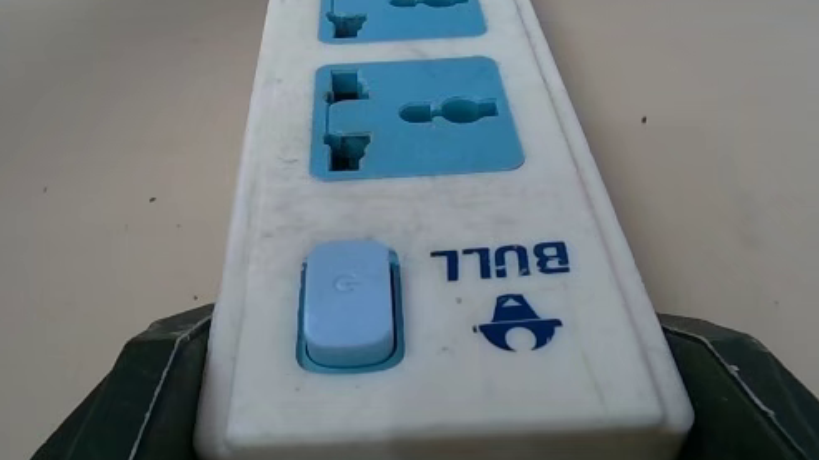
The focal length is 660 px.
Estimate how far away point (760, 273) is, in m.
0.124
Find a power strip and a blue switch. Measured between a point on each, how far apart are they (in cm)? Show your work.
Power strip: at (439, 356), depth ≈ 7.4 cm
Blue switch: at (346, 301), depth ≈ 7.7 cm
Difference across the image ≈ 1.2 cm
Depth difference = 7.7 − 7.4 = 0.3 cm
Distance = √(difference across the image² + depth difference²) = √(1.2² + 0.3²) = 1.2 cm
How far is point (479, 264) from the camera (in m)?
0.083
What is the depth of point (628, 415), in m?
0.068
